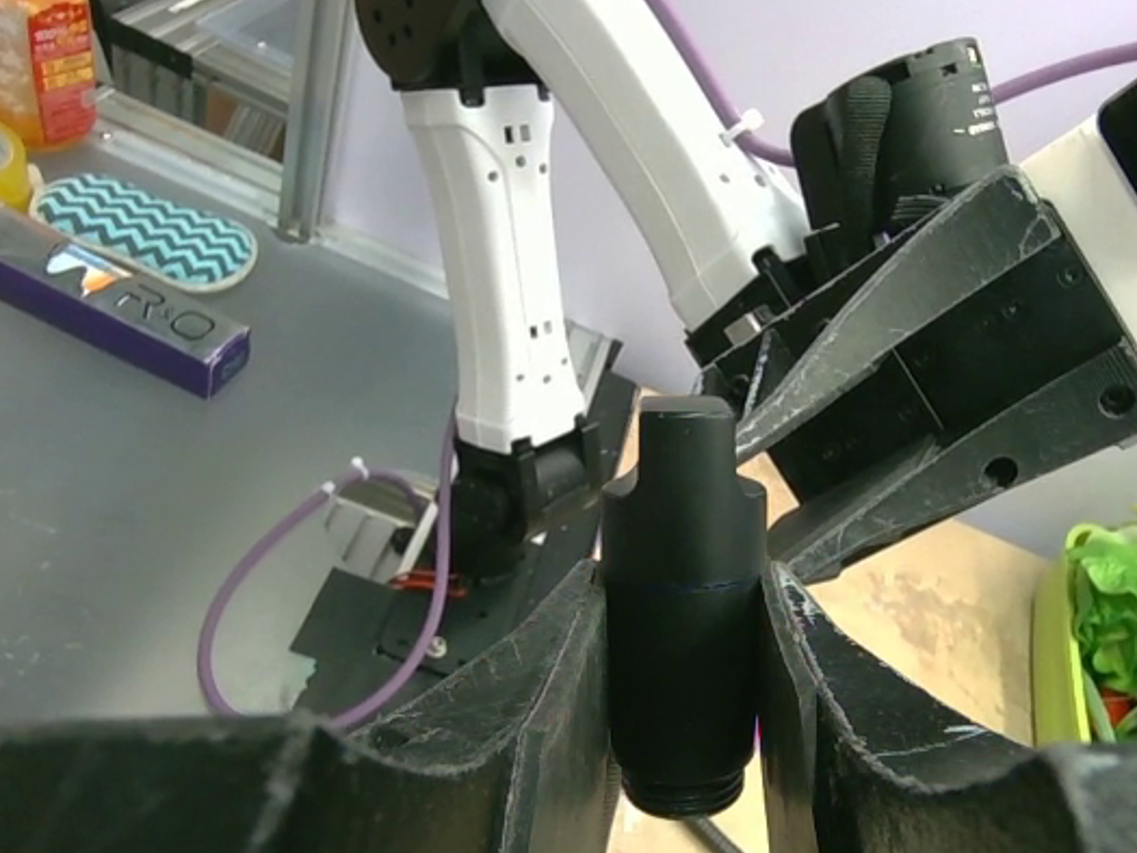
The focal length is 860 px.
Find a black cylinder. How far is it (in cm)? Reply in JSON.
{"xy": [683, 518], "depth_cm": 11.9}
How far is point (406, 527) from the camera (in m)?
0.597
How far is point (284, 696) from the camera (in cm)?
49.7
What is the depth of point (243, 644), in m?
0.507
